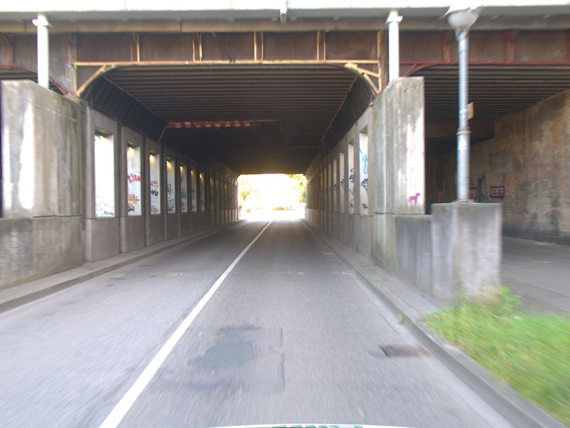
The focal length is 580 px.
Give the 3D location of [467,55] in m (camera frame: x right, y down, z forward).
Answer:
(2.51, -2.09, 7.90)

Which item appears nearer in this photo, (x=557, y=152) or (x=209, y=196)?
(x=557, y=152)

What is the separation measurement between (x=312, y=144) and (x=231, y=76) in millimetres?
18667

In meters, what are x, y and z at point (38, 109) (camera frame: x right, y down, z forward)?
(-5.00, -2.02, 11.68)

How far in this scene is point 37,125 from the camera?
38.1ft

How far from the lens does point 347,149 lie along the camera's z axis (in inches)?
795

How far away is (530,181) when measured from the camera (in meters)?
20.2

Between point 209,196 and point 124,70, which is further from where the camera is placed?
point 209,196

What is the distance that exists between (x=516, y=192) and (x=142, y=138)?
13.9 m

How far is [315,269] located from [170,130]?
12036 mm

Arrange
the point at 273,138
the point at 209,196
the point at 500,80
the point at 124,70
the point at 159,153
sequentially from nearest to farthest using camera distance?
the point at 124,70, the point at 500,80, the point at 159,153, the point at 273,138, the point at 209,196

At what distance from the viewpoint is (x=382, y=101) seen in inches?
510

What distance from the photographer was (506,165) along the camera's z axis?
2236 cm

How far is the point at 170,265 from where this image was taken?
15546 millimetres

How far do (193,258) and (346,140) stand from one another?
7.46 meters

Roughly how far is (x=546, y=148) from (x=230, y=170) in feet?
115

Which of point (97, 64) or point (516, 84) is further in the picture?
point (516, 84)

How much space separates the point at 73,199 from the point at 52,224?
1.41 metres

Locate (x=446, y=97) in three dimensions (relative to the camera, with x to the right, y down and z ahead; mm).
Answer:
(5315, -3650, 18874)

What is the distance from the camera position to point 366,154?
16.9 m

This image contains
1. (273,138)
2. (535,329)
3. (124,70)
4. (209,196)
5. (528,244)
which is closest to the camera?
(535,329)

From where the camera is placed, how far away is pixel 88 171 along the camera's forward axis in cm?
1484

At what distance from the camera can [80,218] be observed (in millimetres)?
13937
